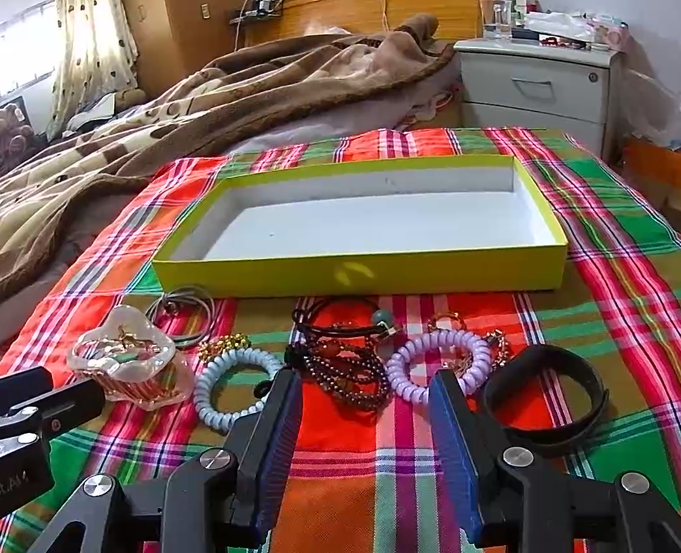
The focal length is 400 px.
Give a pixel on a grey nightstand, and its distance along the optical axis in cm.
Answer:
(538, 91), 80.3 cm

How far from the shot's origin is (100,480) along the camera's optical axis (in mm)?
66

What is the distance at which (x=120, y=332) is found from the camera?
214 millimetres

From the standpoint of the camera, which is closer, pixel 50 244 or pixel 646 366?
pixel 646 366

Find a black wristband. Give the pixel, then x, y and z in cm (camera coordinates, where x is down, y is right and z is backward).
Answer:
[550, 403], at (6.1, 10.1, -16.7)

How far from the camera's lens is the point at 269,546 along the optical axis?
13.3 centimetres

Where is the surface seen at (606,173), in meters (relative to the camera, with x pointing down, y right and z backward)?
(-0.108, 0.274, -0.339)

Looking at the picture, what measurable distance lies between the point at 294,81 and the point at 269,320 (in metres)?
1.109

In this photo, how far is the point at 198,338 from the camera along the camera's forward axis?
0.799 ft

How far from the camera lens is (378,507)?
142 mm

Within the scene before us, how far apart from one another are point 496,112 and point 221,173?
75.4cm

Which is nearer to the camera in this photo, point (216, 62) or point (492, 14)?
point (492, 14)

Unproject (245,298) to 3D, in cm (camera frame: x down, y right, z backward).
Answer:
(1.5, -6.5, -27.0)

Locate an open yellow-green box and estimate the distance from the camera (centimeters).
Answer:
(365, 276), 24.1 centimeters

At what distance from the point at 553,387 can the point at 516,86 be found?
0.896m

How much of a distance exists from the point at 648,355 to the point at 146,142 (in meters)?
1.032

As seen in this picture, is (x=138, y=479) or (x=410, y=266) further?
(x=410, y=266)

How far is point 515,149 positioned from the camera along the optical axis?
0.409 metres

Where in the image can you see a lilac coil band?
[434, 365]

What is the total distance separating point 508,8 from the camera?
0.789m

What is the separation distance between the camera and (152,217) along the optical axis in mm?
416

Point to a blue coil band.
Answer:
(234, 381)

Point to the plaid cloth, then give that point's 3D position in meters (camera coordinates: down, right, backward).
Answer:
(658,365), at (0.048, 0.172, -0.164)
